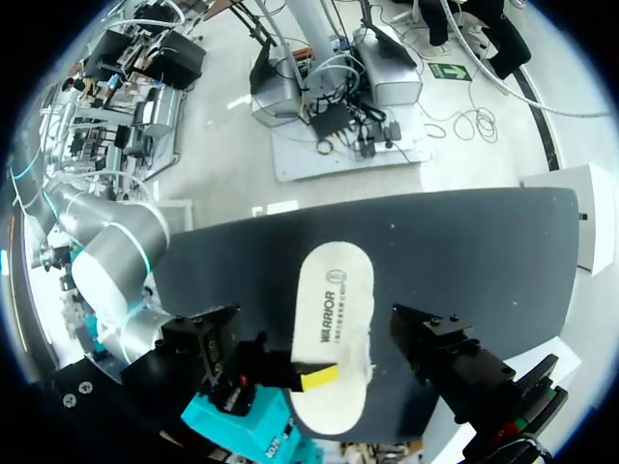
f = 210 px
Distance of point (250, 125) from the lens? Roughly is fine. Approximately 44 in
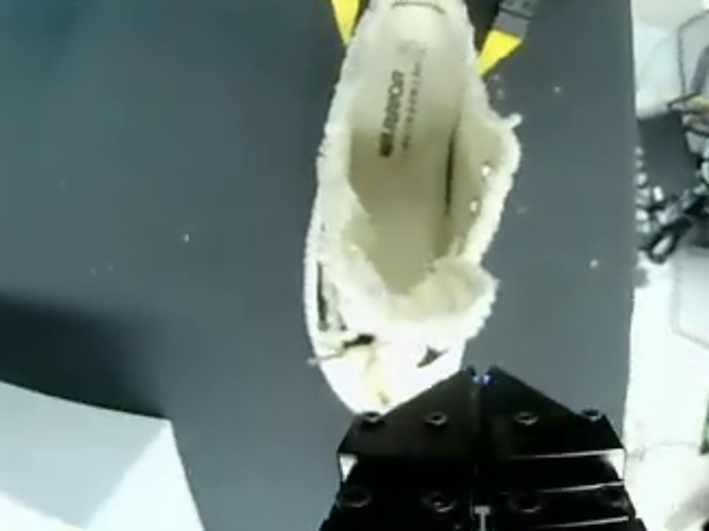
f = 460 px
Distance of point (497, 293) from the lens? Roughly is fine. Approximately 12 in
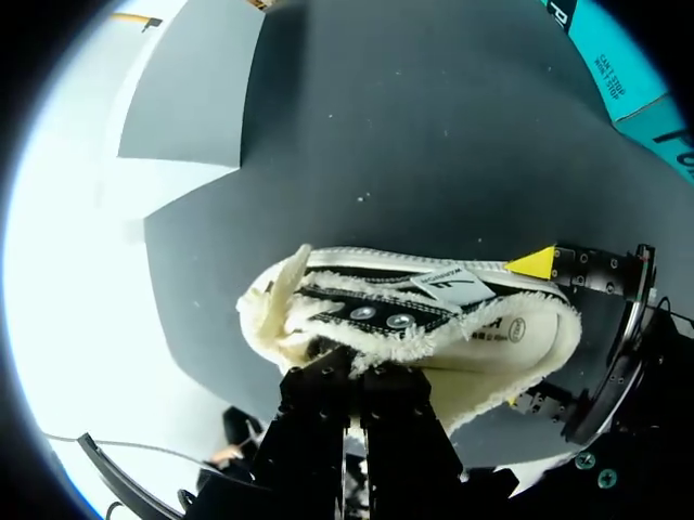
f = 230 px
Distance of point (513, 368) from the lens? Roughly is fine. Approximately 5 in
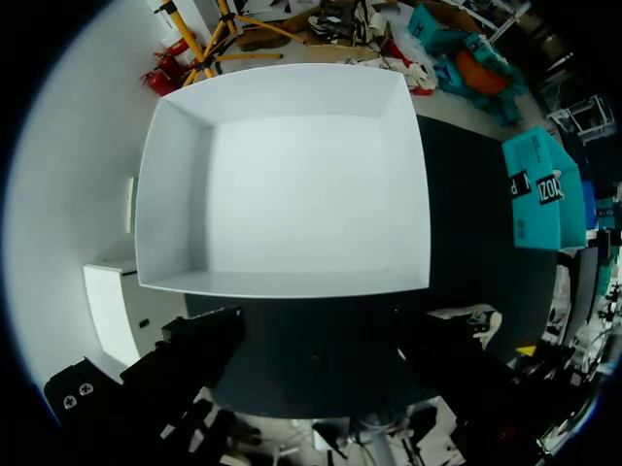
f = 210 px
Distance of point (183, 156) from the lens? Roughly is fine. Approximately 12 in
